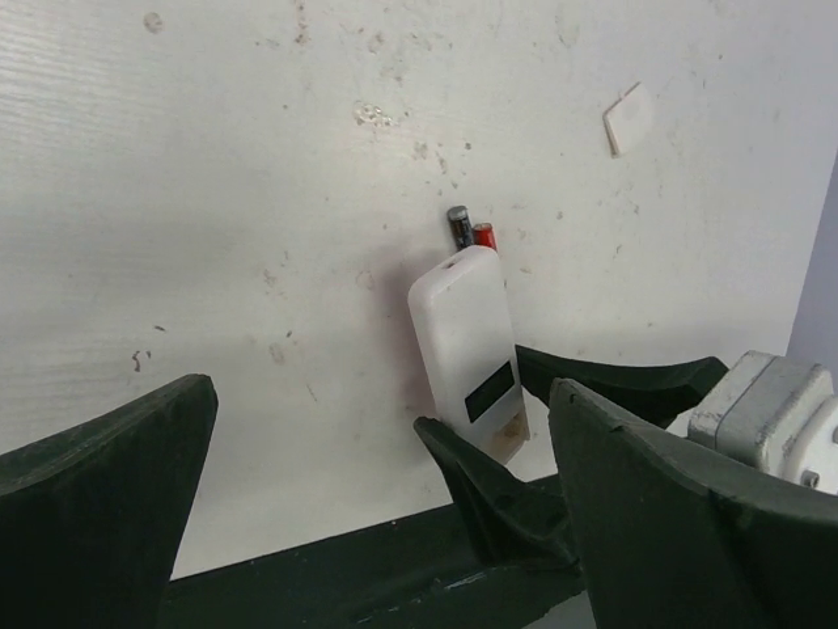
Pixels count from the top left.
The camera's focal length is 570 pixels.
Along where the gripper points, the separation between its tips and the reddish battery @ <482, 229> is 0.163 m.
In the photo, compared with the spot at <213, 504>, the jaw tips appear higher.
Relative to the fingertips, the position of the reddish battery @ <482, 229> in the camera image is higher.
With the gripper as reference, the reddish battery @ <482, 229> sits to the right.
